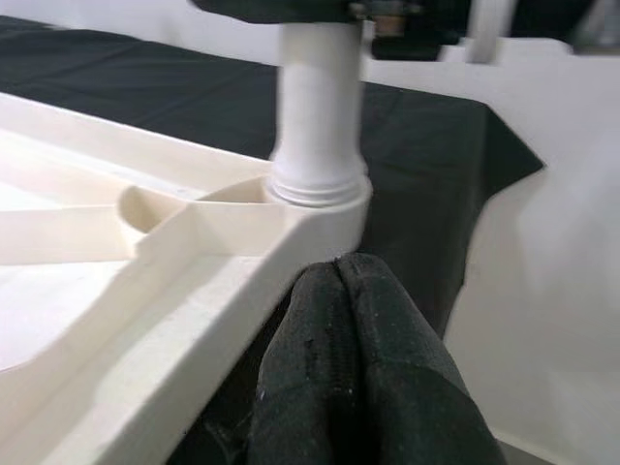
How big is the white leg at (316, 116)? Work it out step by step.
Actual span ≈ 9.3 cm
Endpoints: (316, 24), (316, 205)
Span in pixels = 205 - 24 = 181 px
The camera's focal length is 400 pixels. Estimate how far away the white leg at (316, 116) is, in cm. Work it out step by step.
Distance = focal length * actual span / span in pixels = 400 * 9.3 / 181 = 20.6 cm
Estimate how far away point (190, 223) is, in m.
0.223
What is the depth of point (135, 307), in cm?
19.5
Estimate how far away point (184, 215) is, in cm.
21.9
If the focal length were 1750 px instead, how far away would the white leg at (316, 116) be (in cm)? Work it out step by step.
Distance = focal length * actual span / span in pixels = 1750 * 9.3 / 181 = 89.9 cm
